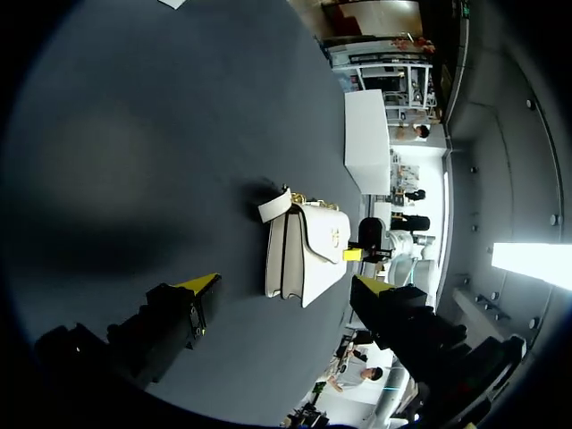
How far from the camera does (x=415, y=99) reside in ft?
9.113

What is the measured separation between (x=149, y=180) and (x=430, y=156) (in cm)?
612.4

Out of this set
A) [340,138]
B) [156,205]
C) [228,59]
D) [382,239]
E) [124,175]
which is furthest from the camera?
[340,138]

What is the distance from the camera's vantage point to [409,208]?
173.48 inches

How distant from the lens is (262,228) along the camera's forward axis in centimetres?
24.7

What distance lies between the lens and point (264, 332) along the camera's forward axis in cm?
26.5

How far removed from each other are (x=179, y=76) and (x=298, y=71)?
267mm

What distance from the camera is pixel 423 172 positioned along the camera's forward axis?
427.2 cm

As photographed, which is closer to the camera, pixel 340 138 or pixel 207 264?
pixel 207 264

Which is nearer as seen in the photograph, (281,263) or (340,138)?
(281,263)

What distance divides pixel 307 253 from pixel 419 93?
173.02 inches

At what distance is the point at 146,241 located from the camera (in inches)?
4.69

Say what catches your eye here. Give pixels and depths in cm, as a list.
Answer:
- bag [305,250]: 22.1 cm

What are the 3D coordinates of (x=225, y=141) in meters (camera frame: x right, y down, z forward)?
(-0.063, -0.075, 0.182)

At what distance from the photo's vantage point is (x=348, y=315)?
0.969 meters

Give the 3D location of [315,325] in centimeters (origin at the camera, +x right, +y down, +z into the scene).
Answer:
(8.5, 32.6, 47.3)

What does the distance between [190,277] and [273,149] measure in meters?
0.194

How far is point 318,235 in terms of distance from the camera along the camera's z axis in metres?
0.243
